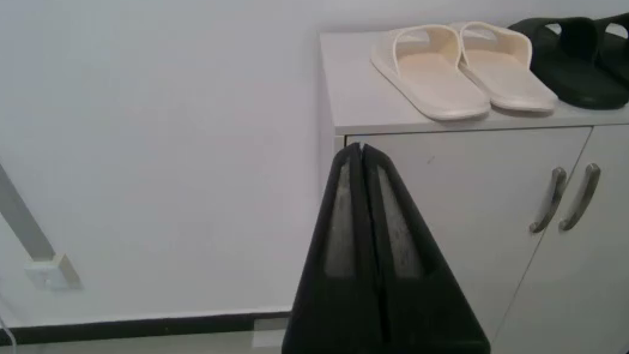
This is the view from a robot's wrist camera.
Comparing the point at x=2, y=321 and the cream slippers located at x=463, y=66, the more distant object is the point at x=2, y=321.
The distance between the camera and the point at x=162, y=297 comes out to 81.9 cm.
Relative to the camera, the point at x=567, y=73 sits at a depth of 36.8 cm.
In this image, the depth of the point at x=525, y=315 is roughly 51.7 cm.
Looking through the camera, the point at x=403, y=165 is about 34.0 cm away.
For the point at x=64, y=156 versus the point at x=489, y=202, closer to the camera is the point at x=489, y=202.
